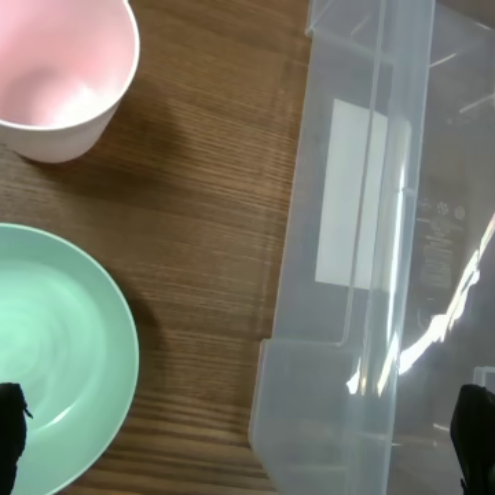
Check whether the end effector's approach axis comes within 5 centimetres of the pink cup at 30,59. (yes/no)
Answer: no
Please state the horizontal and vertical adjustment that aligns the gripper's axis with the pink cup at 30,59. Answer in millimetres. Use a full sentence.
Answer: The in-plane displacement from the gripper axis to the pink cup at 30,59 amounts to 109 millimetres to the left and 59 millimetres up.
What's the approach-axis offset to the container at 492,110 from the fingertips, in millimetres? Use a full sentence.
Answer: In the pointing direction, the distance still to close between the jaws and the container at 492,110 is 290 millimetres.
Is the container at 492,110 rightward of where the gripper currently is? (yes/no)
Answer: yes
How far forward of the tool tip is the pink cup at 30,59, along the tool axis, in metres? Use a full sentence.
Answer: The remaining forward travel before the fingers are even with the pink cup at 30,59 is 0.177 metres.
